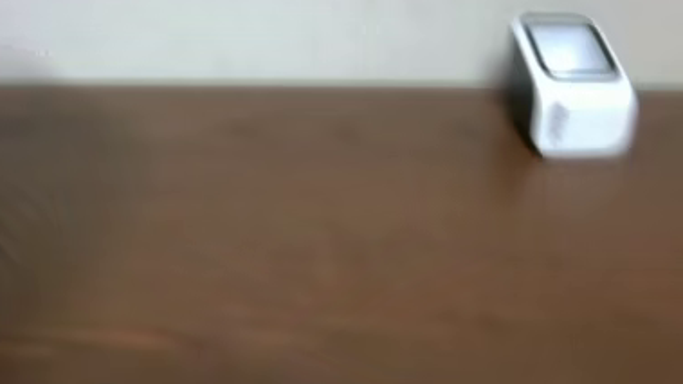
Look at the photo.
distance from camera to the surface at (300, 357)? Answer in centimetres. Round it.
It's 31 centimetres away.

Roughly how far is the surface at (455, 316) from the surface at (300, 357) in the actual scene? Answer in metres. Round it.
About 0.09 metres, straight-line.

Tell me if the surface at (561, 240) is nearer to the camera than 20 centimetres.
No

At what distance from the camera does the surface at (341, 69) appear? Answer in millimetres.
It's 596 millimetres away.

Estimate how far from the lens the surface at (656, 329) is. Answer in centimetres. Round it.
32 centimetres.

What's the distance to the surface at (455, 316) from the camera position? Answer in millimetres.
332 millimetres from the camera.

